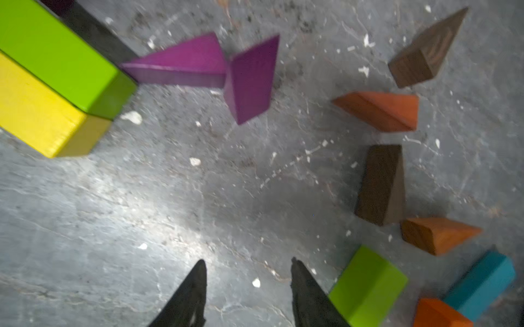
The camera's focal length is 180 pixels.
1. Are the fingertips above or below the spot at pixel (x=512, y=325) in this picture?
Above.
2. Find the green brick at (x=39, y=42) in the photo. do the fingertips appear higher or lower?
Lower.
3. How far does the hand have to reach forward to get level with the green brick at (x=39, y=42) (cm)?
4.5 cm.
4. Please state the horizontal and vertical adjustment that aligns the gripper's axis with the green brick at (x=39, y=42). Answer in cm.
Left 10.9 cm and up 9.8 cm.
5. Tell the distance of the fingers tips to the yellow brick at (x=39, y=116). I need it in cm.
13.4 cm.
